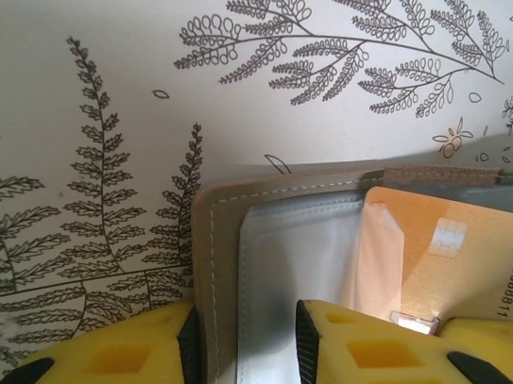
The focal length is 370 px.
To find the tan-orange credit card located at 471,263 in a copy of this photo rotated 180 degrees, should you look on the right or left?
left

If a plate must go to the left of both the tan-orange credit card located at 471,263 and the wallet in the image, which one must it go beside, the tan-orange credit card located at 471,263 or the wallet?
the wallet

